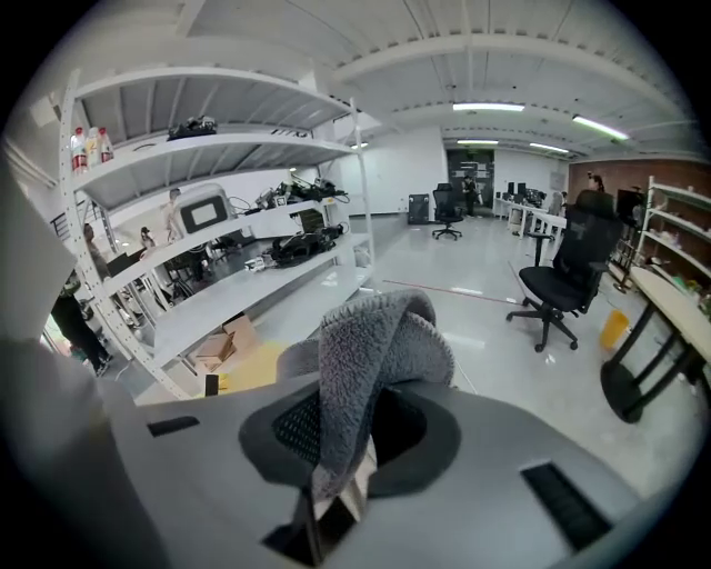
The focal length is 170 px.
Input: Distance of the cloth @ (372, 357) relative to the point at (496, 256)? Roughly is fine. Write numbers in words.
Output: Three hundred twenty-three centimetres
Input: Which of the two, the cloth @ (372, 357) or the point at (414, 171), is further from the camera?
Output: The point at (414, 171)
Input: Would you say the point at (270, 216) or the point at (496, 256) is farther from the camera?
Output: The point at (496, 256)
Input: Which one is closer to the lens, the point at (280, 403) or the point at (438, 262), in this image?
Output: The point at (280, 403)
Input: Out of the point at (304, 390) and the point at (381, 287), which is closer in?
Output: The point at (304, 390)
Input: Distance of the point at (414, 171) relative to the point at (270, 216)? Roughly is fine. Write numbers in words.
Output: Four hundred eighty centimetres
